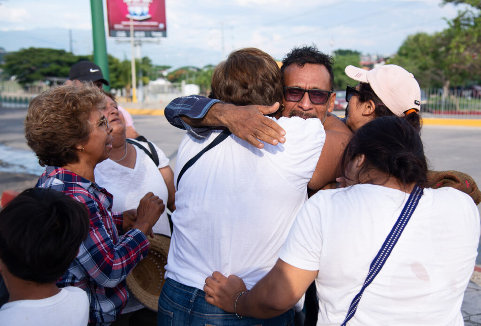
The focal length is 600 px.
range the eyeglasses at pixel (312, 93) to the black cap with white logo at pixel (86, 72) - 1.38 m
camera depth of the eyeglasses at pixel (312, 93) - 1.82 m
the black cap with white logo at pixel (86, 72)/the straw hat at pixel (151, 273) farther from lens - the black cap with white logo
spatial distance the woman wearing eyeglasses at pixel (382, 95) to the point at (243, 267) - 0.65 m
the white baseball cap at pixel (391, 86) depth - 1.74 m
